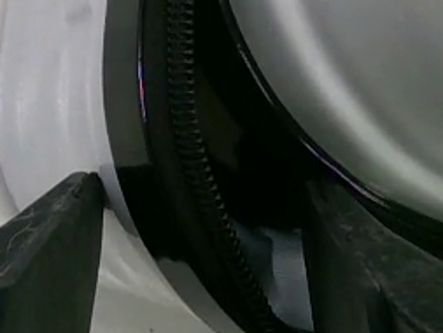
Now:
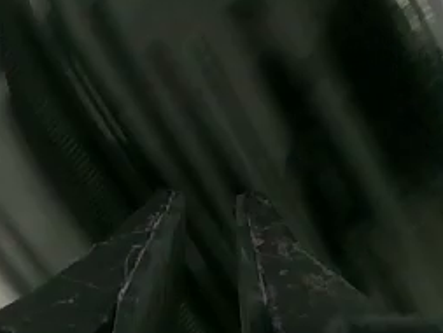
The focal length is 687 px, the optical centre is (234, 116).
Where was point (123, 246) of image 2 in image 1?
on the gripper
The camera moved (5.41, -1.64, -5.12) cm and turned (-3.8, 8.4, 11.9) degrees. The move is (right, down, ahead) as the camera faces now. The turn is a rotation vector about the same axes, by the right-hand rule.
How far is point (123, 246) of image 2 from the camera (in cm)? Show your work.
Match in image 1: it moves with the camera, so can't triangulate
Depth by eye: about 10.4 cm
